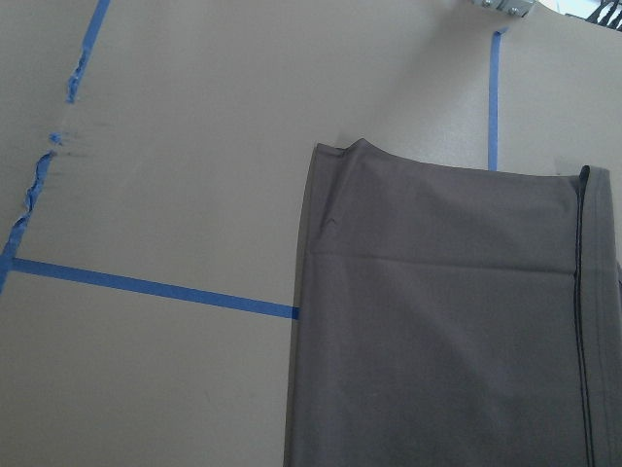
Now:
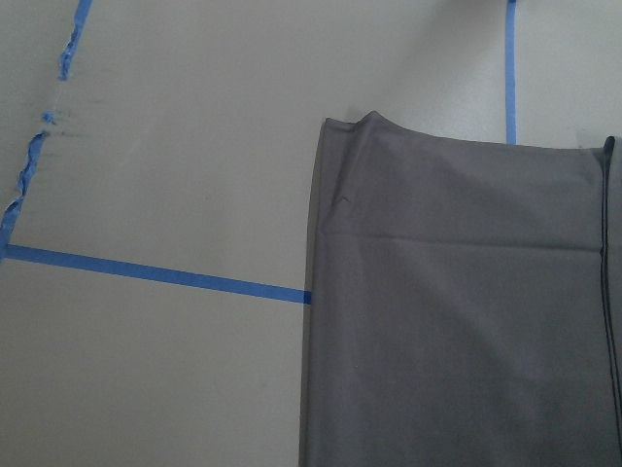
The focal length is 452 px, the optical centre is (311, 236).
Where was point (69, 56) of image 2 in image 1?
[77, 81]
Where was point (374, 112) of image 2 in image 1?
[363, 139]
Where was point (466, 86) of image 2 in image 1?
[451, 114]
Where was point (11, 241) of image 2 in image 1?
[17, 255]
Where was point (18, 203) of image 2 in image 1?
[25, 219]
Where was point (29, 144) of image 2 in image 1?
[37, 163]
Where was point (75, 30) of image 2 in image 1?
[83, 56]
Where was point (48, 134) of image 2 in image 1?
[55, 154]
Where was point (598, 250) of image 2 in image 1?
[571, 273]
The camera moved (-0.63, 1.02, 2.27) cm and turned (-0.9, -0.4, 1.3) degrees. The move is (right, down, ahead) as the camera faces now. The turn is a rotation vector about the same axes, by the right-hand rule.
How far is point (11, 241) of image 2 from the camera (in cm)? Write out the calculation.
Same point in image 1: (17, 255)
Lens distortion: small
With the camera's turn undone = (17, 255) rotated by (0.9, 0.4, -1.3) degrees = (22, 254)
Shift in y = 254 - 241 = 13 px
Pixels from centre = 254 - 236 = 18 px
Depth = (focal length · move down - pixels from centre · move ahead) / shift = (452 · 1.02 - 18 · 2.27) / 13 = (461.04 - 40.86) / 13 = 420.18 / 13 = 32.3 cm
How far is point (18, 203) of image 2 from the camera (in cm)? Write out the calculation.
Same point in image 1: (25, 219)
Lens distortion: small
With the camera's turn undone = (25, 219) rotated by (0.9, 0.4, -1.3) degrees = (29, 218)
Shift in y = 218 - 203 = 15 px
Pixels from centre = 218 - 236 = -18 px
Depth = (focal length · move down - pixels from centre · move ahead) / shift = (452 · 1.02 - (-18) · 2.27) / 15 = (461.04 - (-40.86)) / 15 = 501.9 / 15 = 33.5 cm
